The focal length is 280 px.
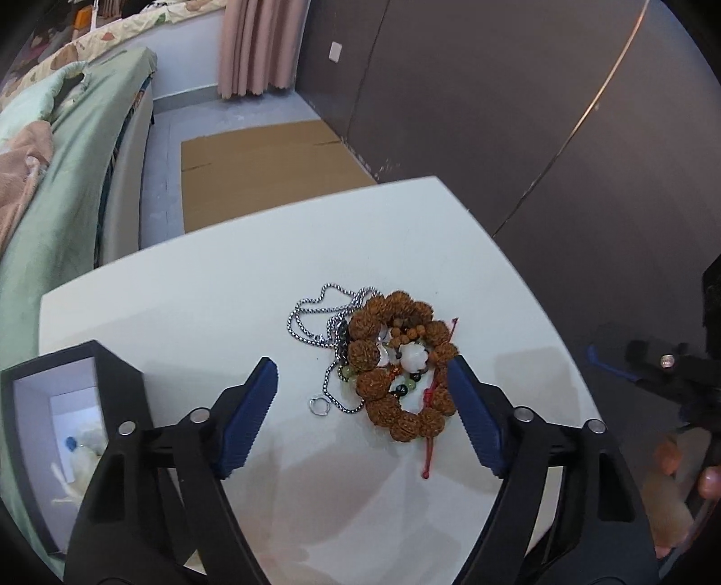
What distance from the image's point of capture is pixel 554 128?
39.9cm

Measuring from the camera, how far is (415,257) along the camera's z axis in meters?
0.235

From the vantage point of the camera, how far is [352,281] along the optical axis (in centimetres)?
20.9

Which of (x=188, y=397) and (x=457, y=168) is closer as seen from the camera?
(x=188, y=397)

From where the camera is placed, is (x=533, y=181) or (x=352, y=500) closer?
(x=352, y=500)

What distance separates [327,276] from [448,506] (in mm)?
190

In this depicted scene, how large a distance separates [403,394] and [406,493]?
0.069m

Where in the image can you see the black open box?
(59,405)

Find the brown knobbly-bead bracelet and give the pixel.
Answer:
(399, 367)

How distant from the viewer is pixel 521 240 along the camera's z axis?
0.577 m

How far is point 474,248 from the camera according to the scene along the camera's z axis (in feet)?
0.849

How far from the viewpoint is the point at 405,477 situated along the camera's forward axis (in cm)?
14.4

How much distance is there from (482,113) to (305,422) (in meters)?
0.717

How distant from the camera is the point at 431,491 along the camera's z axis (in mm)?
141

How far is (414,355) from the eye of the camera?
0.548 feet

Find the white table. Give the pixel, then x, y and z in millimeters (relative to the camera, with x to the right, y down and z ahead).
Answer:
(180, 311), at (-124, 16, 162)

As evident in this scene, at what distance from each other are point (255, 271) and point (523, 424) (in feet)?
0.614

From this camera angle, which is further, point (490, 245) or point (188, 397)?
point (490, 245)

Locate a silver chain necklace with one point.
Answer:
(316, 315)

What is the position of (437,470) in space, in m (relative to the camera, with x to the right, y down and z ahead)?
(0.051, 0.120, 0.150)

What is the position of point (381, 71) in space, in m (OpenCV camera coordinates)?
(0.072, -0.756, 0.744)
